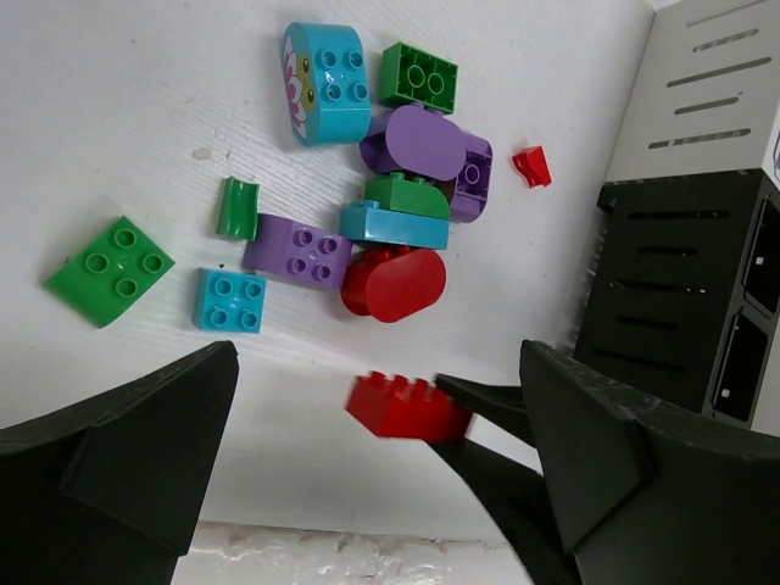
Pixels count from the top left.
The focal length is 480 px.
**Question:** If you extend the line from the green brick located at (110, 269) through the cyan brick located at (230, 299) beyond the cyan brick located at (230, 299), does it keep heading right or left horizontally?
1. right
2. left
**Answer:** 1

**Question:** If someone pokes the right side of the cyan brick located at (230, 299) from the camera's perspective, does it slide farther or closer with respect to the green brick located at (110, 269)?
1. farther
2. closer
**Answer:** 2

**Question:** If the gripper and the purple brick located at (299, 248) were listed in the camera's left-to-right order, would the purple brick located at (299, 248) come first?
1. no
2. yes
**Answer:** 2

